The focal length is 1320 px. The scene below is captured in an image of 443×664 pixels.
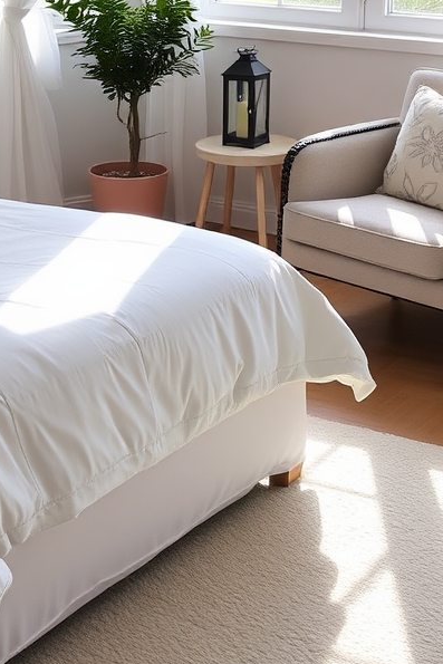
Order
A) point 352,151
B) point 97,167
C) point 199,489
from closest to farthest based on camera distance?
point 199,489, point 352,151, point 97,167

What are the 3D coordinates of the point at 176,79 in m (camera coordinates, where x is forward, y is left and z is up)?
(5.34, 0.18, 1.03)

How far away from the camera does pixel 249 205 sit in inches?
219

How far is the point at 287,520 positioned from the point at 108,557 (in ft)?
1.99

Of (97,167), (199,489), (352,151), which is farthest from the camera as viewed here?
(97,167)

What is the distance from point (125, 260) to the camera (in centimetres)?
301

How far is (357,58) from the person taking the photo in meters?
5.07

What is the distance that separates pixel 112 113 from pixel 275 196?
792 millimetres

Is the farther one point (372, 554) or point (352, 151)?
point (352, 151)

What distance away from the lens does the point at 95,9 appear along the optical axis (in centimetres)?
489

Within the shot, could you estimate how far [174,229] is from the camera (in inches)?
128

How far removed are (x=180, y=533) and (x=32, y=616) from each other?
0.50 meters

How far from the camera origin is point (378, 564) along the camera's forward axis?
3.03 meters

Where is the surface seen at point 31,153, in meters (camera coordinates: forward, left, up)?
(5.21, 0.76, 0.71)

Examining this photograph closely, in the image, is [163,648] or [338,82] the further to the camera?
[338,82]

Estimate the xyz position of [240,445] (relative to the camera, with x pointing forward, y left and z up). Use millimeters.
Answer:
(3121, -44, -261)

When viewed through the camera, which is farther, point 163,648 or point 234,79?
point 234,79

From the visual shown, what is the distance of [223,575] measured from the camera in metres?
2.98

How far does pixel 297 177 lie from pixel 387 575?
165cm

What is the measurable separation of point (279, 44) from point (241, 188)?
660 mm

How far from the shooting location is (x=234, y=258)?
10.2 ft

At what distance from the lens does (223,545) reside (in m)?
3.11

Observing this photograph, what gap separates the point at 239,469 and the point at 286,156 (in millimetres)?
1516
